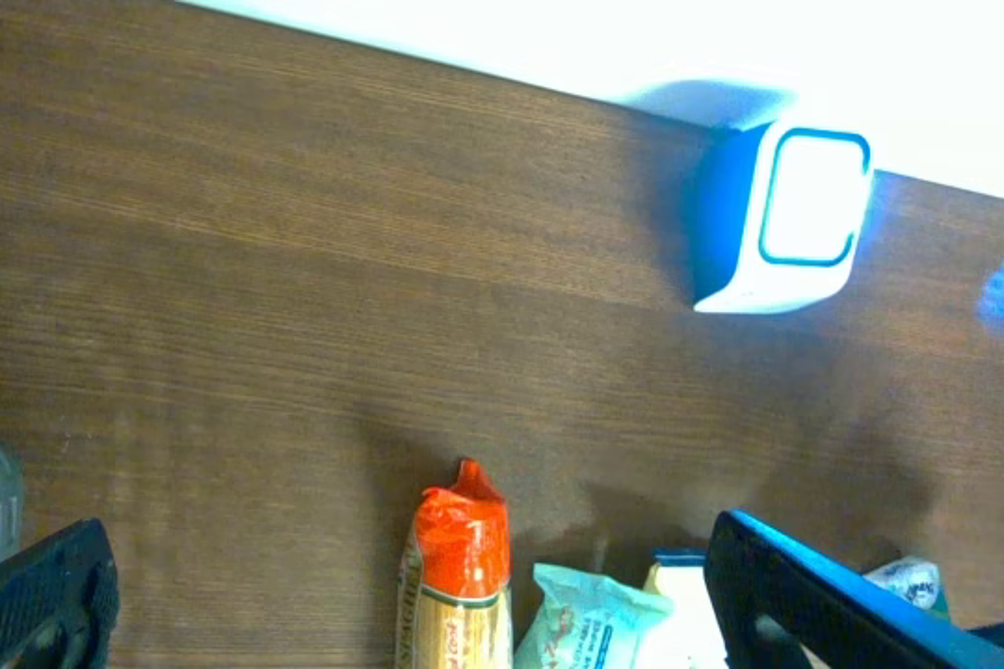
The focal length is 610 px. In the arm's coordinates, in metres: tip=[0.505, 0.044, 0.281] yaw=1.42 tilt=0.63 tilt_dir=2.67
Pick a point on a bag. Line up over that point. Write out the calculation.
Bag: at (456, 565)
Spot straight below the gripper: (309, 451)
Error right in the picture ≈ 0.079 m
Error up in the picture ≈ -0.059 m
Picture right, in the arm's axes = (cos(yaw), sin(yaw)) = (cos(1.42), sin(1.42)) = (0.150, 0.989)
Picture up, in the arm's axes = (-sin(yaw), cos(yaw)) = (-0.989, 0.150)
Move = error right × picture right + error up × picture up = 0.079 × (0.150, 0.989) + (-0.059) × (-0.989, 0.150) = (0.070, 0.069) m
Target = tip + move = (0.505, 0.044) + (0.070, 0.069) = (0.575, 0.113) m
Distance to move = √(0.070² + 0.069²) = 0.098 m
Lined up already (within 0.02 m)? 0.098 ≥ 0.02, so no
